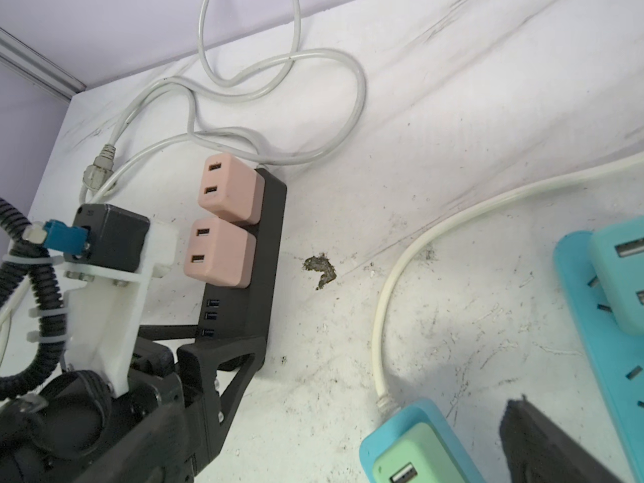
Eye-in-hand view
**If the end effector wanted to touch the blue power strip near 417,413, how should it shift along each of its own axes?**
right by 46 mm, down by 88 mm, forward by 65 mm

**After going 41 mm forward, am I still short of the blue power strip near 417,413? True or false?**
true

